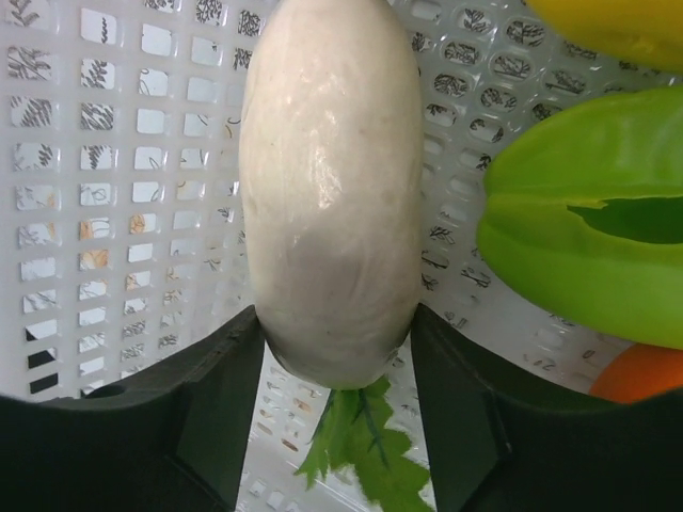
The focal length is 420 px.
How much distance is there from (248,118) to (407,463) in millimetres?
148

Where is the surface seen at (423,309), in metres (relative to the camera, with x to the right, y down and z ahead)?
(0.026, 0.016, 0.136)

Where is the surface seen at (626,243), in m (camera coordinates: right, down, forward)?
(0.059, -0.004, 0.086)

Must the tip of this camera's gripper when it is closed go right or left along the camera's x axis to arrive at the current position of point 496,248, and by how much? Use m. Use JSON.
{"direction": "right", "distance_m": 0.039}

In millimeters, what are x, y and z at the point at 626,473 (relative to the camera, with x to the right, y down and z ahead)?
(29, 21, 42)

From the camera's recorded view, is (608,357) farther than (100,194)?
Yes

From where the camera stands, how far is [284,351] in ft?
0.415

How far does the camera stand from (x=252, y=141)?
105mm

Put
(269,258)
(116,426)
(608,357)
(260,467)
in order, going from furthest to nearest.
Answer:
(260,467)
(608,357)
(269,258)
(116,426)

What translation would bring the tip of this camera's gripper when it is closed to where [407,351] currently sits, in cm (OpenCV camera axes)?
(2.8, 1.8, 2.0)

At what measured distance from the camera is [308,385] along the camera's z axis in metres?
0.197

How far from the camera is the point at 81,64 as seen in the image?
0.093 metres

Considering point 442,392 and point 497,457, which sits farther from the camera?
point 442,392

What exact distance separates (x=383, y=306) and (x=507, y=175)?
0.046 m

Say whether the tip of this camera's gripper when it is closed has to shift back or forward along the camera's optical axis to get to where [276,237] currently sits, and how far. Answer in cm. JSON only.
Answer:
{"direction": "back", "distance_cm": 4.2}

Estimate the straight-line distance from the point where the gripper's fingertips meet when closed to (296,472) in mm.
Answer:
106

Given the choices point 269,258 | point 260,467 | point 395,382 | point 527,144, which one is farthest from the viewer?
point 260,467

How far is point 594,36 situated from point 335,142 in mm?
55

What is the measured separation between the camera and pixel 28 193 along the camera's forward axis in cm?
9.7

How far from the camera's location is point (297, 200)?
0.102m

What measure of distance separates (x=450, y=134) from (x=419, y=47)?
0.098 ft

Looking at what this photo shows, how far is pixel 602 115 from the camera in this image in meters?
0.081

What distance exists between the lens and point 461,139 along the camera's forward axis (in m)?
0.137

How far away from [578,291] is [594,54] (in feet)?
0.226

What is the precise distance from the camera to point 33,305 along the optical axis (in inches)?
4.48

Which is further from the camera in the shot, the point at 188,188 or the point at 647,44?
the point at 188,188

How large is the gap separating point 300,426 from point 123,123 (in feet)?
0.519
